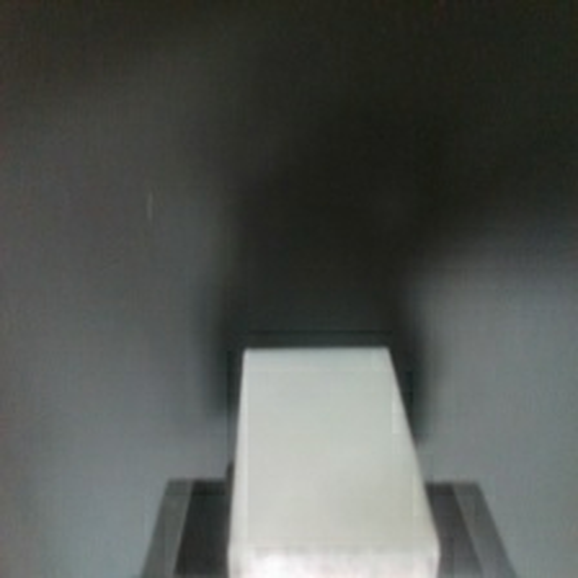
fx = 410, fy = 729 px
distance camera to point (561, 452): 9.5 centimeters.
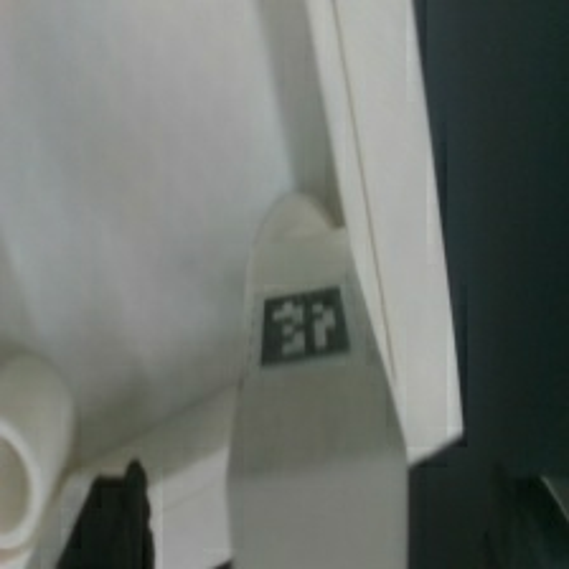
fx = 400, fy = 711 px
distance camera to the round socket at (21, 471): 15.4 centimeters.
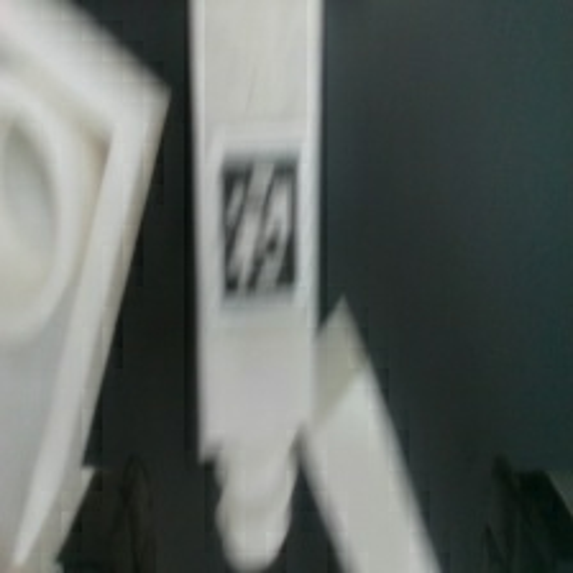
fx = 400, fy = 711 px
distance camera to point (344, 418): 11.9 centimeters.
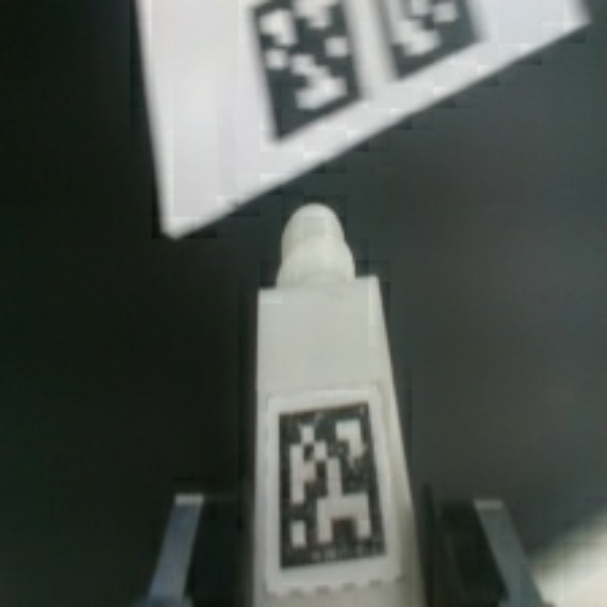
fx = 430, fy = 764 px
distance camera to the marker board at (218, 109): 20.8 centimeters.
